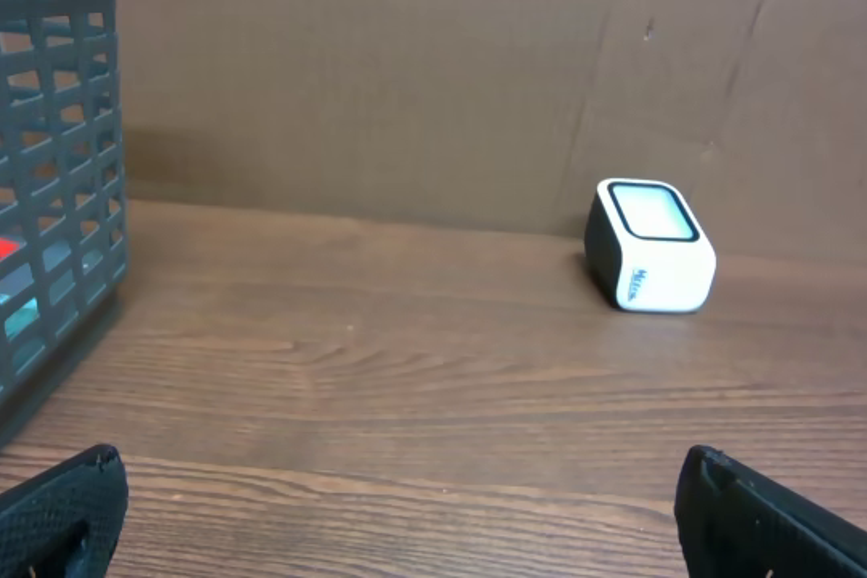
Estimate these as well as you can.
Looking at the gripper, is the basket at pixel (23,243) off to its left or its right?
Left.

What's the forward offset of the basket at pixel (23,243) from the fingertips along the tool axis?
18.9 cm.

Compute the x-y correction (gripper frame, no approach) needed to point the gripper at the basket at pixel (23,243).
Left 19.8 cm; down 2.7 cm.

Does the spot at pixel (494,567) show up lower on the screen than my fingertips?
Yes.

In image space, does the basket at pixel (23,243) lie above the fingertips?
Yes.

